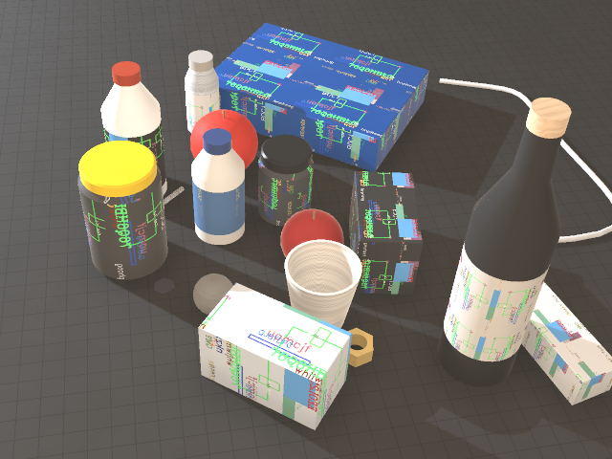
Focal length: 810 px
- the bottle at (218, 189) or the box at (321, 94) farther away: box
- pixel (259, 370) distance from viewpoint (centimetres): 73
- depth to pixel (226, 47) (centimetres): 123
